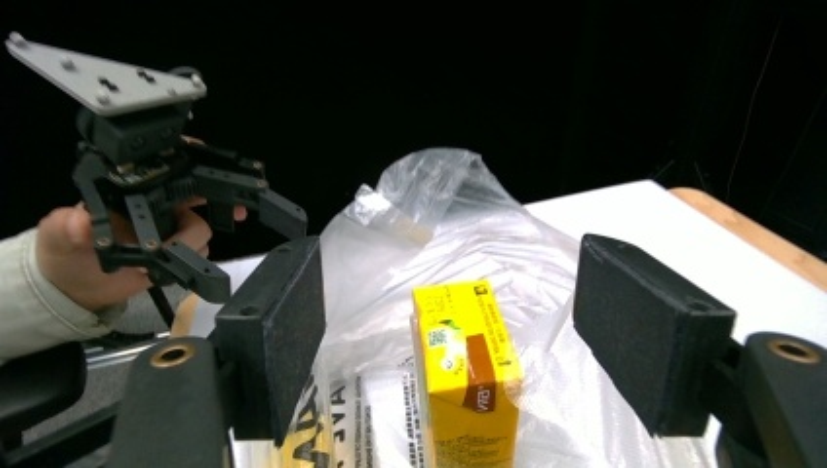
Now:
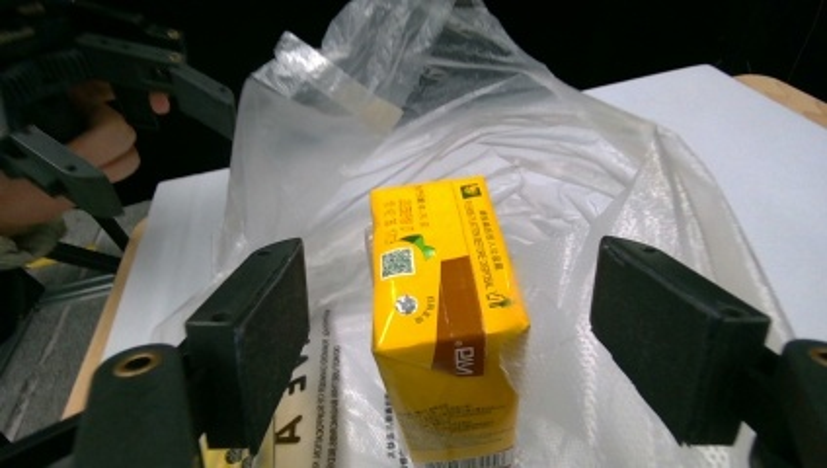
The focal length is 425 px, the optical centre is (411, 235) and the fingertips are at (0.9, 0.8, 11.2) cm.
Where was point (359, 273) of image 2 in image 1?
[385, 347]
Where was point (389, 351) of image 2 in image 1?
[437, 392]
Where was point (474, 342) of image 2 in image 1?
[490, 386]
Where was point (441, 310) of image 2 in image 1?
[468, 367]
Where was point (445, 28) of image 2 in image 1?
[463, 182]
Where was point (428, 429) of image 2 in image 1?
[454, 457]
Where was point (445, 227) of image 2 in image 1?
[466, 314]
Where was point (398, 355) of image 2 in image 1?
[443, 395]
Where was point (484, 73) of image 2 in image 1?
[486, 208]
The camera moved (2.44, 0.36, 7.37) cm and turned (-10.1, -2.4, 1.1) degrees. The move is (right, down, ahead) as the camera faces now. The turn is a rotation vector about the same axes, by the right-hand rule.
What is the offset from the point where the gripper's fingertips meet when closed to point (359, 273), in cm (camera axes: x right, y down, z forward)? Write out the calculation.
In image 1: (385, 347)
Lens distortion: small
Corrected for the turn = (385, 347) rotated by (10.1, 2.4, -1.1) degrees = (405, 270)
Disparity in x = 405 - 359 = 46 px
Pixels from centre = 405 - 411 = -6 px
Depth = (focal length × move right - pixels from centre × move ahead) / disparity = (425 × 2.44 - (-6) × 7.37) / 46 = (1037 - (-44.22)) / 46 = 1081.22 / 46 = 23.5 cm
Right of the camera = (x - centre x) × depth / focal length = (359 - 411) × 23.5 / 425 = -2.9 cm
Down from the camera = (y - centre y) × depth / focal length = (273 - 235) × 23.5 / 425 = 2.1 cm
Offset = (right, down, depth) - fingertips = (-2.9, 2.1, 23.5) - (0.9, 0.8, 11.2) = (-3.8, 1.3, 12.3) cm
If I closed now, would that point be between the fingertips? no
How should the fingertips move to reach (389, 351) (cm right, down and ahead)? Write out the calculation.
In image 1: (437, 392)
Lens distortion: small
Corrected for the turn = (437, 392) rotated by (10.1, 2.4, -1.1) degrees = (456, 311)
Disparity in x = 456 - 389 = 67 px
Pixels from centre = 456 - 411 = 45 px
Depth = (focal length × move right - pixels from centre × move ahead) / disparity = (425 × 2.44 - 45 × 7.37) / 67 = (1037 - 331.65) / 67 = 705.35 / 67 = 10.5 cm
Right of the camera = (x - centre x) × depth / focal length = (389 - 411) × 10.5 / 425 = -0.5 cm
Down from the camera = (y - centre y) × depth / focal length = (351 - 235) × 10.5 / 425 = 2.9 cm
Offset = (right, down, depth) - fingertips = (-0.5, 2.9, 10.5) - (0.9, 0.8, 11.2) = (-1.4, 2.1, -0.7) cm
If I closed now, would that point be between the fingertips? no
